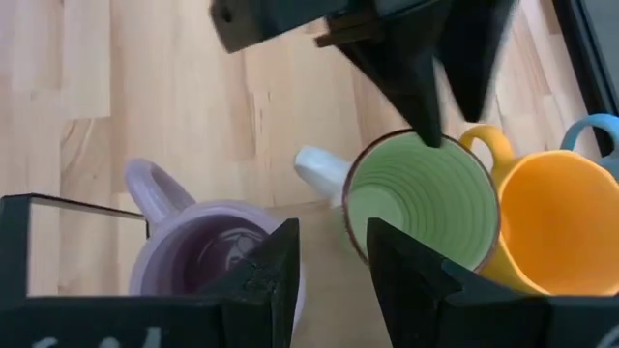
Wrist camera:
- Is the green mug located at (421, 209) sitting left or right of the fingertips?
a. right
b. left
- a
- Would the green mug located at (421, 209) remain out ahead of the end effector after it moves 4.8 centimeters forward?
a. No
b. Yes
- b
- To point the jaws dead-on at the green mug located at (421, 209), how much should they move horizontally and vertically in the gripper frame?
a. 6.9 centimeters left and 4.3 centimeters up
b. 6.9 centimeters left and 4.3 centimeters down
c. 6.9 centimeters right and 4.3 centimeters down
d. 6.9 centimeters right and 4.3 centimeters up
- c
